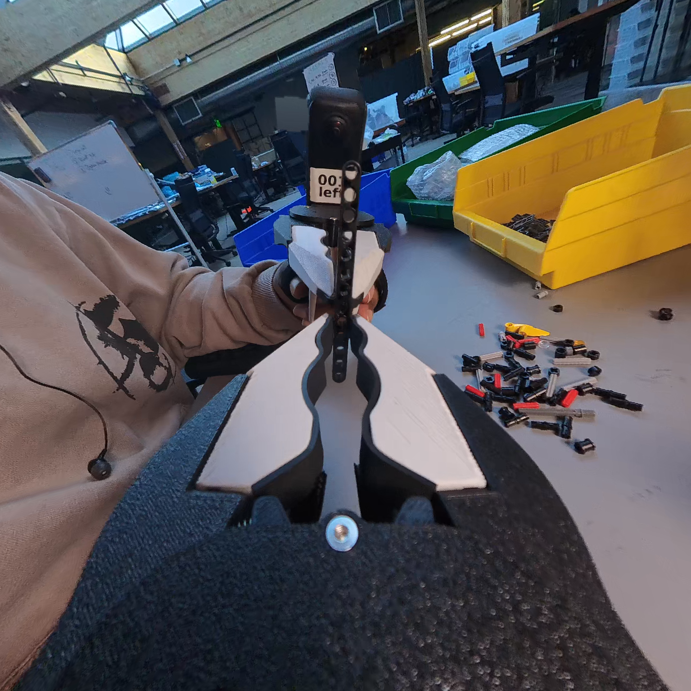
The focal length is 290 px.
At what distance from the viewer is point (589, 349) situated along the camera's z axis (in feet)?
0.766

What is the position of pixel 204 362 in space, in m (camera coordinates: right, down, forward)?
(-0.191, 0.023, 0.393)

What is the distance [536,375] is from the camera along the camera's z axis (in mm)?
230

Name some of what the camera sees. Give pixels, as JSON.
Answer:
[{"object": "yellow bin", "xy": [560, 209]}]

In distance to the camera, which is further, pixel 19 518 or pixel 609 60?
pixel 609 60

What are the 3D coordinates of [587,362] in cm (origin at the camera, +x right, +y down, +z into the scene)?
(18.6, 1.3, 22.2)

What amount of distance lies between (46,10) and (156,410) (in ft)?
20.401

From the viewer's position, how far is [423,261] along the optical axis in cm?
45.2

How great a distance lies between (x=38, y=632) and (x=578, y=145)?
729mm

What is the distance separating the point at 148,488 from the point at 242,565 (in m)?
0.030

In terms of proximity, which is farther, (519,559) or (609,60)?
(609,60)

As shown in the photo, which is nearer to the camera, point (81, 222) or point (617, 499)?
point (617, 499)

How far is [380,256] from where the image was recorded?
19.3 cm

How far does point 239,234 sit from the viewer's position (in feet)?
1.863

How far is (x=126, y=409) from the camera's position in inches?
11.05

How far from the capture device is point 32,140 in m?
4.108

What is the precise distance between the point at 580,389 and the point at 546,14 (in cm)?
754.3

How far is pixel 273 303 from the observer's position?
0.319 meters
